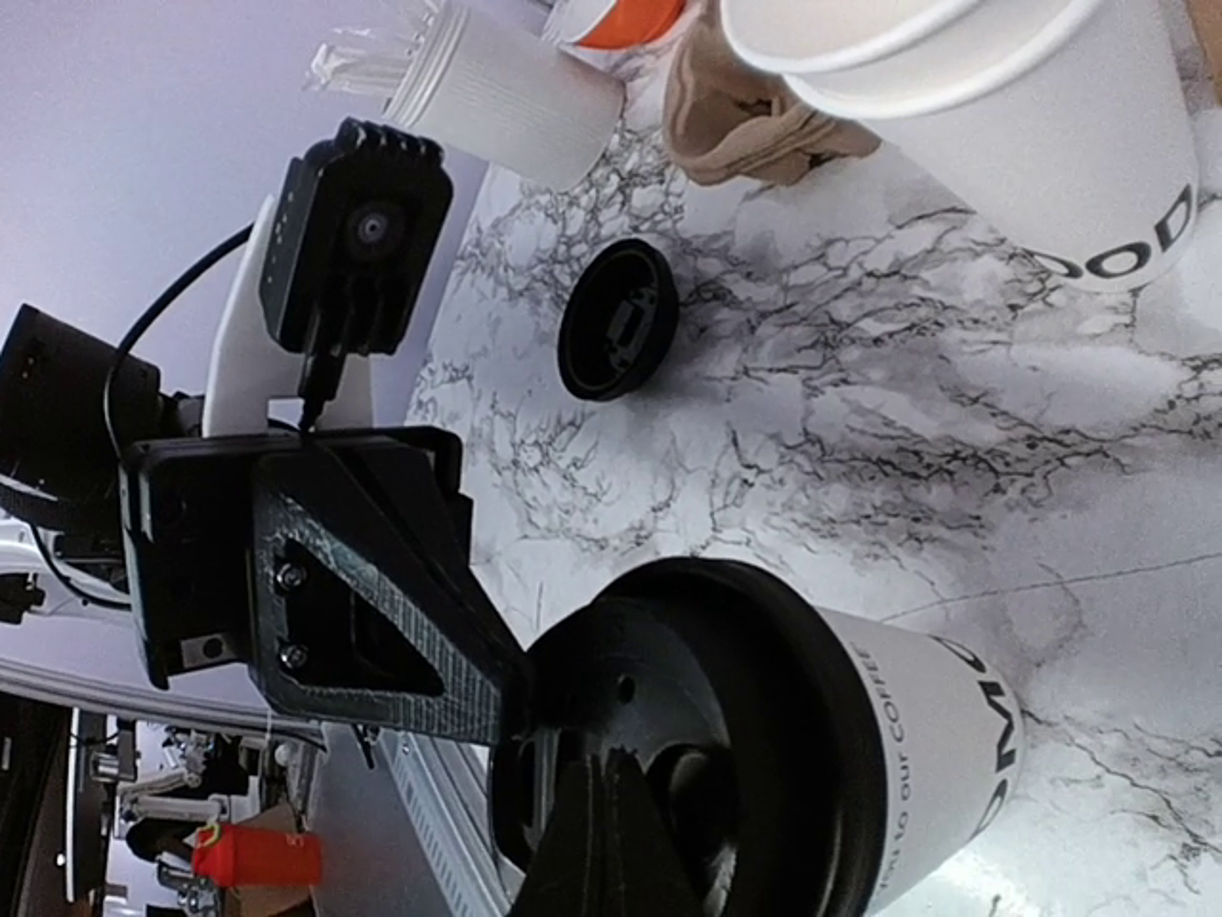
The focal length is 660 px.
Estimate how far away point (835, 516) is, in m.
0.220
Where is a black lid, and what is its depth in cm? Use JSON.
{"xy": [621, 316], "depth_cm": 36.0}
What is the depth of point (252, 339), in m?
0.153
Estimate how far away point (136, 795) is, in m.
1.024
